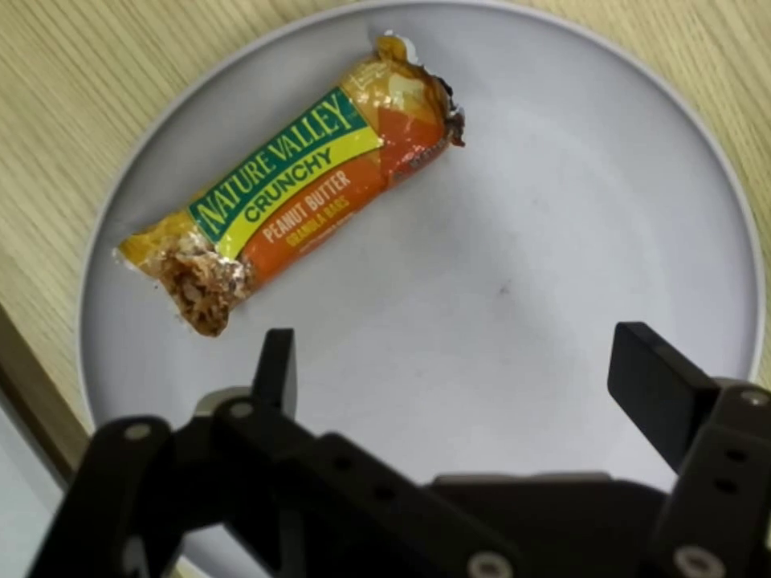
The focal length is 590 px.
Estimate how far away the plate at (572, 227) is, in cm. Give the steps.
Actual size ~ 24.3 cm
Opposite edges: (119, 180), (764, 297)
Size in pixels = sqrt((764 - 119)**2 + (297 - 180)**2) = 656 px
Distance = focal length * actual size / size in pixels = 590 * 24.3 / 656 = 21.9 cm
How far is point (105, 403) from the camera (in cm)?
23.5
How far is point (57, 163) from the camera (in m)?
0.221
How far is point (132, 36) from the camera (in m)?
0.209
